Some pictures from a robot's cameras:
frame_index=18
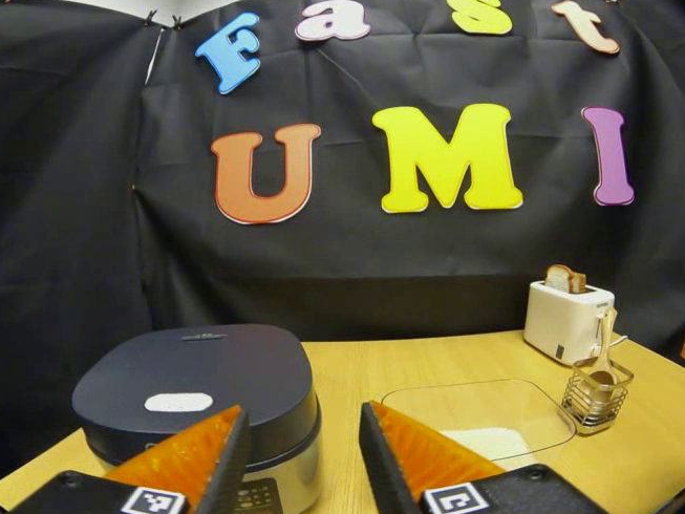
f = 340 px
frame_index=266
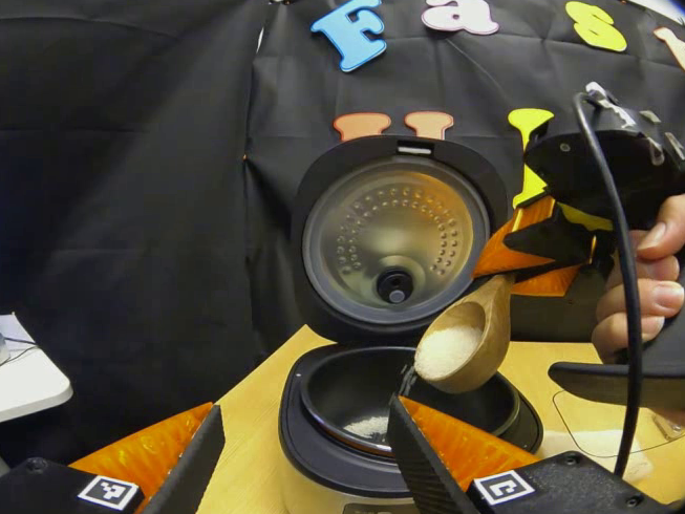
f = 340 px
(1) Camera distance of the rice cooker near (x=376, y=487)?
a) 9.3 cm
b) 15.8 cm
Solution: b
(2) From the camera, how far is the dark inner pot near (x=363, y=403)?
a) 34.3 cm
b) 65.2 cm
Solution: a
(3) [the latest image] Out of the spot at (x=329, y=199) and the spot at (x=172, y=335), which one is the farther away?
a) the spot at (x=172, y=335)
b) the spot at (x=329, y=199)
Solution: a
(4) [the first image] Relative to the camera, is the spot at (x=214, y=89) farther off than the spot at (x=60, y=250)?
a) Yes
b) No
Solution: a
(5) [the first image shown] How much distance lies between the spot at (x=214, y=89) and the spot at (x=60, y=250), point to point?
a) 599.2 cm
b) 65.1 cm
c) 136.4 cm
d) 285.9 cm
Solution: b
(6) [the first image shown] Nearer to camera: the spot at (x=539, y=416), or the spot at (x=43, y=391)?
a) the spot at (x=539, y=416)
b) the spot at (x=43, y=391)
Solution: a
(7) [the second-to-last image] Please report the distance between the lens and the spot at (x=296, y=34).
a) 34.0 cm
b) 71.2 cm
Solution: b
